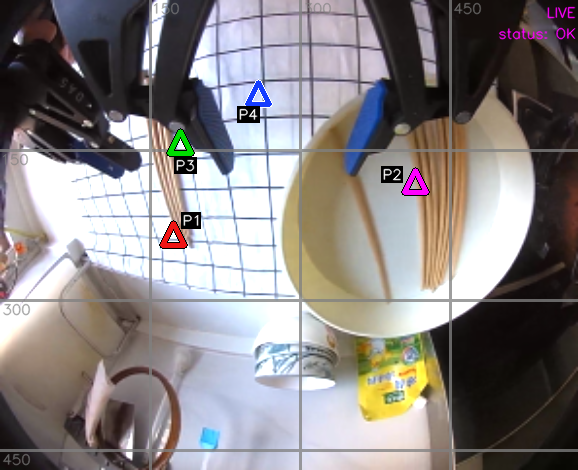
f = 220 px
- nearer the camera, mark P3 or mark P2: Mark P2
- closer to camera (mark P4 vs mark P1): Mark P4
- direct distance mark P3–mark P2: 266 mm
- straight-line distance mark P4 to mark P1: 229 mm
